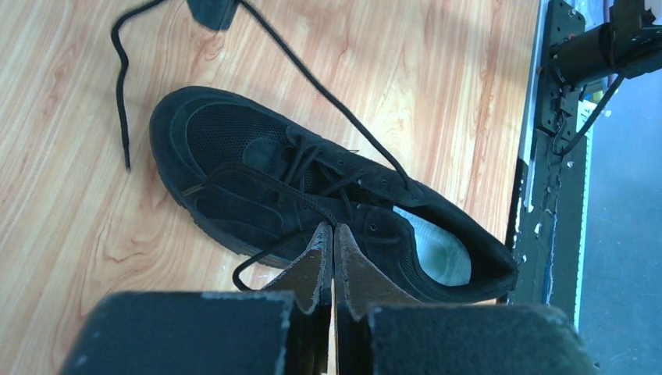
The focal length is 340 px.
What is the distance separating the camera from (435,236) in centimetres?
28.7

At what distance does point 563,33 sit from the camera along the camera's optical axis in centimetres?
46.4

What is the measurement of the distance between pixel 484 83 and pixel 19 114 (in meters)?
0.434

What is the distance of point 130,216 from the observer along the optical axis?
0.242m

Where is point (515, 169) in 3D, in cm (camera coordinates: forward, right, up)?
(41.2, 21.9, 2.7)

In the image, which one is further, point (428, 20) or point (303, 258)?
point (428, 20)

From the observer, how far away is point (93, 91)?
23.9cm

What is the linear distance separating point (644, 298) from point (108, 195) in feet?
2.247

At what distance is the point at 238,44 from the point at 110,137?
125mm

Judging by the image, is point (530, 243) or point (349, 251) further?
point (530, 243)

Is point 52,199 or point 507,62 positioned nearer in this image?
point 52,199

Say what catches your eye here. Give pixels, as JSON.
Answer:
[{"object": "lace", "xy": [339, 109]}]

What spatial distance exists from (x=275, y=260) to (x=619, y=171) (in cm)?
53.5

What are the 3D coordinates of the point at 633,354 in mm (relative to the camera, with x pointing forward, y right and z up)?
(468, 415, -229)

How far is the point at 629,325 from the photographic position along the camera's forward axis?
0.472 meters

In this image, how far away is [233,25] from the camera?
285 mm

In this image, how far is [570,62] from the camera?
0.426m

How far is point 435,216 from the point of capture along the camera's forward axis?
0.263 meters
